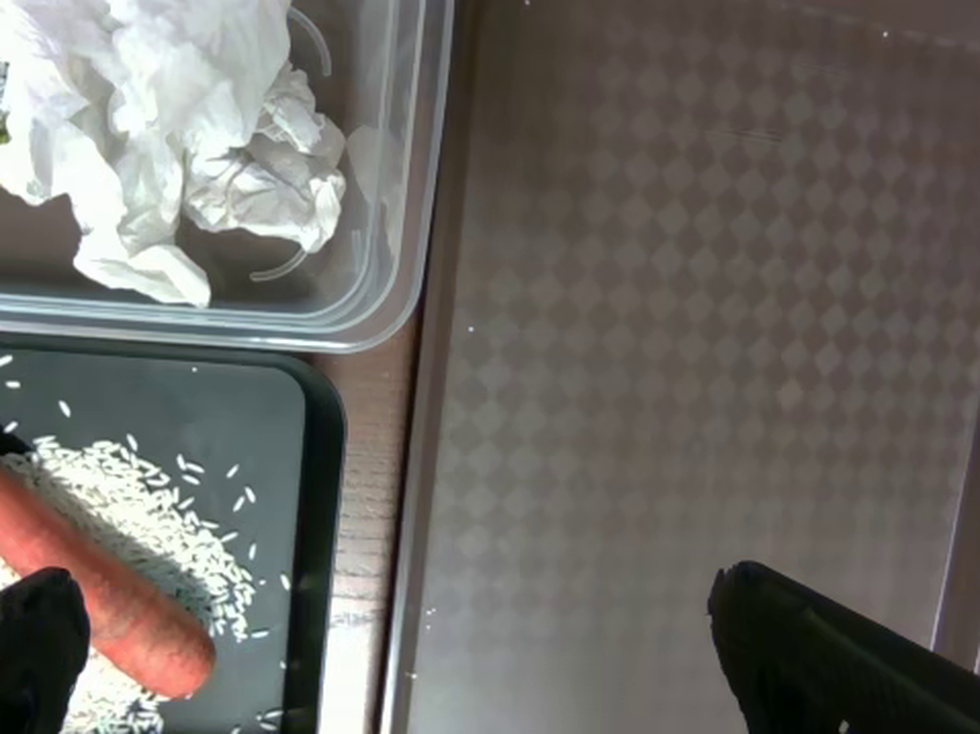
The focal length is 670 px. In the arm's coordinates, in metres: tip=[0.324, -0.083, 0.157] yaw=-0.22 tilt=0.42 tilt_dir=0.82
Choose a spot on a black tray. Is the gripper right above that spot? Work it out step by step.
Black tray: at (232, 407)
Going straight down, the gripper lands at: (295, 414)
Gap right in the picture ≈ -0.024 m
Gap up in the picture ≈ 0.003 m
Picture right, in the arm's axes = (cos(yaw), sin(yaw)) = (cos(-0.22), sin(-0.22)) = (0.976, -0.218)
Picture up, in the arm's axes = (-sin(yaw), cos(yaw)) = (0.218, 0.976)
Move = gap right × picture right + gap up × picture up = -0.024 × (0.976, -0.218) + 0.003 × (0.218, 0.976) = (-0.023, 0.008) m
New position = tip + move = (0.324, -0.083) + (-0.023, 0.008) = (0.301, -0.075) m
Length of the move = √((-0.023)² + 0.008²) = 0.024 m
Lined up (within 0.02 m)? 0.024 ≥ 0.02, so no
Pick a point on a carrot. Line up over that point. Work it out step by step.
Carrot: at (150, 634)
Going straight down, the gripper lands at: (295, 414)
Gap right in the picture ≈ -0.052 m
Gap up in the picture ≈ -0.071 m
Picture right, in the arm's axes = (cos(yaw), sin(yaw)) = (cos(-0.22), sin(-0.22)) = (0.976, -0.218)
Picture up, in the arm's axes = (-sin(yaw), cos(yaw)) = (0.218, 0.976)
Move = gap right × picture right + gap up × picture up = -0.052 × (0.976, -0.218) + (-0.071) × (0.218, 0.976) = (-0.066, -0.058) m
New position = tip + move = (0.324, -0.083) + (-0.066, -0.058) = (0.258, -0.141) m
Length of the move = √((-0.066)² + (-0.058)²) = 0.088 m
Lined up already (within 0.02 m)? 0.088 ≥ 0.02, so no
